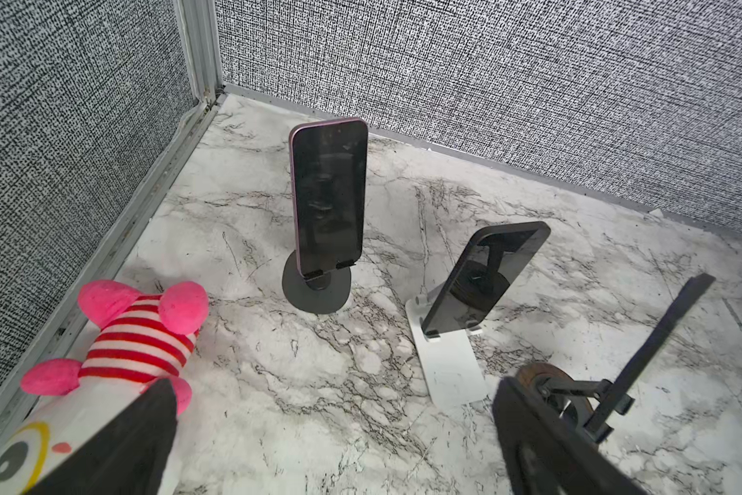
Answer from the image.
**Reading the picture like a line of English text, which of the pink-and-white plush toy near (149, 325) or the black phone near (327, 145) would you reach last?**
the black phone

**Suppose the black phone near (327, 145) leans over sideways onto the pink-and-white plush toy near (149, 325). Which side of the black phone near (327, 145) should be propped, left or right, camera's view?**
left

